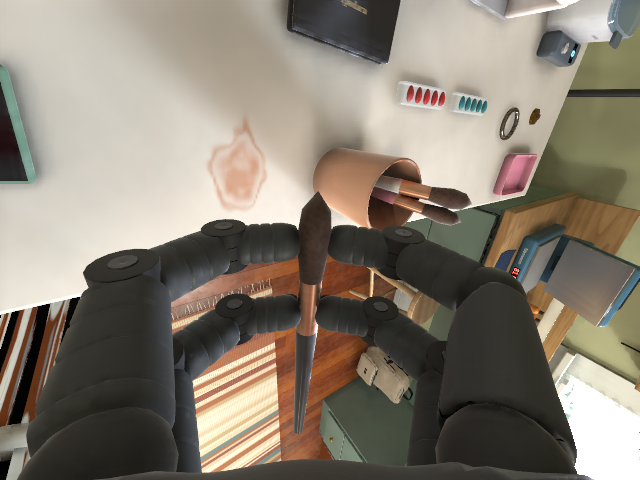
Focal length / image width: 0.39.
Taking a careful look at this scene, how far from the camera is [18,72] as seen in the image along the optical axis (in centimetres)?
16.3

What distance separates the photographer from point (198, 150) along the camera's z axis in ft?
0.774

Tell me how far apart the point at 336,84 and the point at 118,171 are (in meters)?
0.221

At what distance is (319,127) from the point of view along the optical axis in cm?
29.5

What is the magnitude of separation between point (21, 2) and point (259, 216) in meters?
0.208

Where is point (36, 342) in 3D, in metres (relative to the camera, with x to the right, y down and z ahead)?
(-0.495, 0.179, 0.470)

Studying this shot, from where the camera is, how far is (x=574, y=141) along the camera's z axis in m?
1.133

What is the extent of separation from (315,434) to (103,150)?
8.788 ft

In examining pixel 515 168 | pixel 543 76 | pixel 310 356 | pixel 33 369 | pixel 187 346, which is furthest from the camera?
pixel 515 168

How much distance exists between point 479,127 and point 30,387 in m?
0.816

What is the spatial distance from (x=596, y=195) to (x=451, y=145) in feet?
3.713

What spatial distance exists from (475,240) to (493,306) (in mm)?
966

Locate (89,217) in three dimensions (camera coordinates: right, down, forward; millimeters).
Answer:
(-181, -18, 211)

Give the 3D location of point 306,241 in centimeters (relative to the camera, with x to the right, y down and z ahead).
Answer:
(-0.5, 0.1, 10.4)

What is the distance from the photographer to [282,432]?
1.950m

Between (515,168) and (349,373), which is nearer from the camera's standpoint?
(515,168)

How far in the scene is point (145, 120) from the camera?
0.207 m

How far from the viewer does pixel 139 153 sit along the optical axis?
0.213 metres

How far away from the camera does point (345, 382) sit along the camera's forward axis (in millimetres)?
2204

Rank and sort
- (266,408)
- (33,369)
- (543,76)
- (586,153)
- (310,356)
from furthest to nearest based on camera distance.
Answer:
(266,408) > (586,153) > (543,76) > (33,369) > (310,356)

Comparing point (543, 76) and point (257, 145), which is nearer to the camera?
point (257, 145)

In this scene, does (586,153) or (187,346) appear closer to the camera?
(187,346)

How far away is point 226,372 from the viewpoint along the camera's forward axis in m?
1.395
